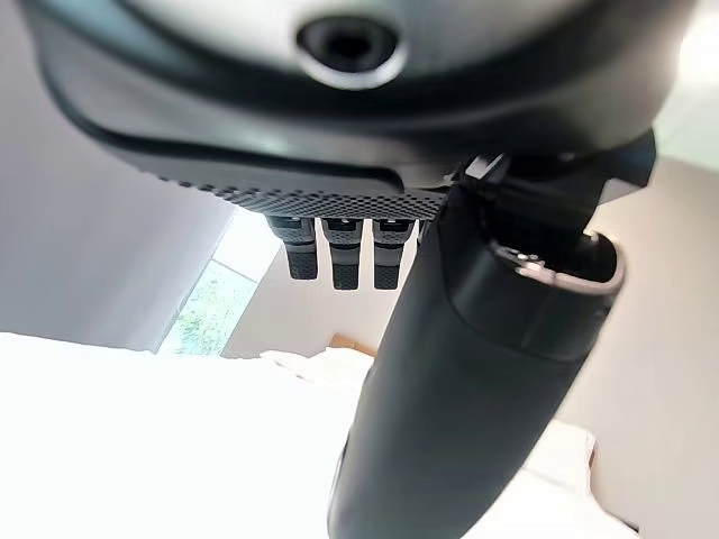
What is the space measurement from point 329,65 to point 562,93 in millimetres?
31

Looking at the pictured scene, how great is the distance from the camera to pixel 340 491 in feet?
0.342

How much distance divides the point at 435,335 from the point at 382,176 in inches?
1.25

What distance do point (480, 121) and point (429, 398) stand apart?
0.051 m

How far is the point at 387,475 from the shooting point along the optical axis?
0.277 feet

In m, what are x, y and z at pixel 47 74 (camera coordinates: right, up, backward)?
(-0.045, 0.029, -0.046)

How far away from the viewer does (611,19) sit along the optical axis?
0.040 meters

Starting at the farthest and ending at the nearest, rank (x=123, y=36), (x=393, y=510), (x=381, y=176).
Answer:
(x=393, y=510), (x=381, y=176), (x=123, y=36)

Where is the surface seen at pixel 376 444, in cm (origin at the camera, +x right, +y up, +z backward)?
(0.0, -4.0, -8.4)

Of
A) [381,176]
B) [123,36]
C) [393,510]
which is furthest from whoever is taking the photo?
[393,510]

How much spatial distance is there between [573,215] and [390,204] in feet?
0.130

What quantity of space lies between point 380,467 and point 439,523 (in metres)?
0.022

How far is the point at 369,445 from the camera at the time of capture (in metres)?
0.086

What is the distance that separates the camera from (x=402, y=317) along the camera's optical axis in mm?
74

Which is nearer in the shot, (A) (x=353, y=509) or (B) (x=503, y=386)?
(B) (x=503, y=386)

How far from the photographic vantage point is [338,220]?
4.75 inches

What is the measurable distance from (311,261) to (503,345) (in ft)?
0.379

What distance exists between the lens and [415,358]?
0.231 ft

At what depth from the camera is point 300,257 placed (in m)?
0.157

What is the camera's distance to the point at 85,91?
0.154ft

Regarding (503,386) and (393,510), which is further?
(393,510)

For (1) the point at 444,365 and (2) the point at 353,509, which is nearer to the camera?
(1) the point at 444,365

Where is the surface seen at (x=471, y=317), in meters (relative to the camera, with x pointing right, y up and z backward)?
(0.017, -0.006, -0.060)
